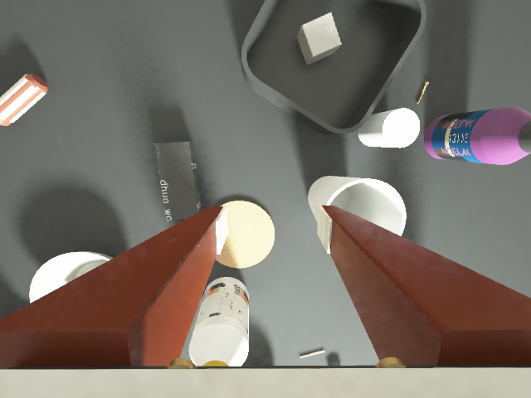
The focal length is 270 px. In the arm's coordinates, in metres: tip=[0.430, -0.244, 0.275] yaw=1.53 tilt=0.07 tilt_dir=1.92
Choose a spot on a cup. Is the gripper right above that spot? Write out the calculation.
Cup: pixel (361, 200)
Going straight down, the gripper lands at: (259, 177)
Error right in the picture ≈ 0.118 m
Error up in the picture ≈ -0.024 m
Picture right, in the arm's axes = (cos(yaw), sin(yaw)) = (cos(1.53), sin(1.53)) = (0.041, 0.999)
Picture up, in the arm's axes = (-sin(yaw), cos(yaw)) = (-0.999, 0.041)
Move = error right × picture right + error up × picture up = 0.118 × (0.041, 0.999) + (-0.024) × (-0.999, 0.041) = (0.029, 0.117) m
Goal = tip + move = (0.430, -0.244) + (0.029, 0.117) = (0.459, -0.127) m
Length of the move = √(0.029² + 0.117²) = 0.121 m
Lined up (within 0.02 m)? 0.121 ≥ 0.02, so no
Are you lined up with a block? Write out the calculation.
Block: pixel (319, 38)
Going straight down, the gripper lands at: (259, 177)
Error right in the picture ≈ 0.062 m
Error up in the picture ≈ 0.150 m
Picture right, in the arm's axes = (cos(yaw), sin(yaw)) = (cos(1.53), sin(1.53)) = (0.041, 0.999)
Picture up, in the arm's axes = (-sin(yaw), cos(yaw)) = (-0.999, 0.041)
Move = error right × picture right + error up × picture up = 0.062 × (0.041, 0.999) + 0.150 × (-0.999, 0.041) = (-0.147, 0.068) m
Goal = tip + move = (0.430, -0.244) + (-0.147, 0.068) = (0.283, -0.176) m
Length of the move = √((-0.147)² + 0.068²) = 0.162 m
Lined up (within 0.02 m)? 0.162 ≥ 0.02, so no
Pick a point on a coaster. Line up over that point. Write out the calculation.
Coaster: pixel (246, 235)
Going straight down, the gripper lands at: (259, 177)
Error right in the picture ≈ -0.018 m
Error up in the picture ≈ -0.076 m
Picture right, in the arm's axes = (cos(yaw), sin(yaw)) = (cos(1.53), sin(1.53)) = (0.041, 0.999)
Picture up, in the arm's axes = (-sin(yaw), cos(yaw)) = (-0.999, 0.041)
Move = error right × picture right + error up × picture up = -0.018 × (0.041, 0.999) + (-0.076) × (-0.999, 0.041) = (0.075, -0.021) m
Goal = tip + move = (0.430, -0.244) + (0.075, -0.021) = (0.505, -0.265) m
Length of the move = √(0.075² + (-0.021)²) = 0.078 m
Already lined up (within 0.02 m)? 0.078 ≥ 0.02, so no
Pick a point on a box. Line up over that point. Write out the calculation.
Box: pixel (178, 179)
Going straight down, the gripper lands at: (259, 177)
Error right in the picture ≈ -0.096 m
Error up in the picture ≈ 0.002 m
Picture right, in the arm's axes = (cos(yaw), sin(yaw)) = (cos(1.53), sin(1.53)) = (0.041, 0.999)
Picture up, in the arm's axes = (-sin(yaw), cos(yaw)) = (-0.999, 0.041)
Move = error right × picture right + error up × picture up = -0.096 × (0.041, 0.999) + 0.002 × (-0.999, 0.041) = (-0.006, -0.096) m
Goal = tip + move = (0.430, -0.244) + (-0.006, -0.096) = (0.424, -0.340) m
Length of the move = √((-0.006)² + (-0.096)²) = 0.096 m
Already lined up (within 0.02 m)? 0.096 ≥ 0.02, so no
